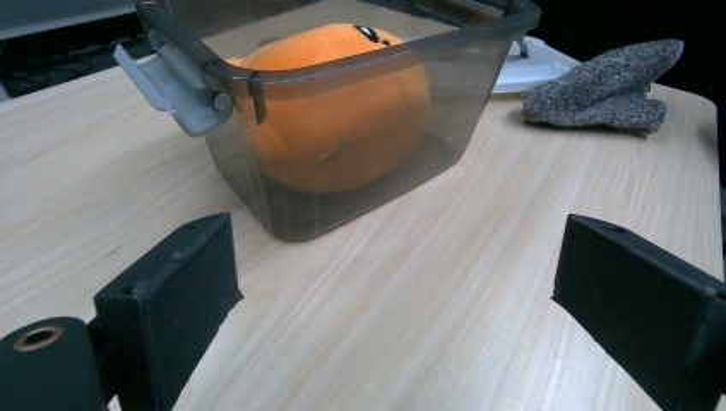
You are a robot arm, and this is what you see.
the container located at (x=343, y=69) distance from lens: 0.166 meters.
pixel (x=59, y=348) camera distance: 0.052 meters.
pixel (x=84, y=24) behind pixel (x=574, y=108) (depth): 1.548 meters.
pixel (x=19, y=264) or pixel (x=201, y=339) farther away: Pixel (x=19, y=264).
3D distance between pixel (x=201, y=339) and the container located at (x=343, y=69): 0.129 meters.
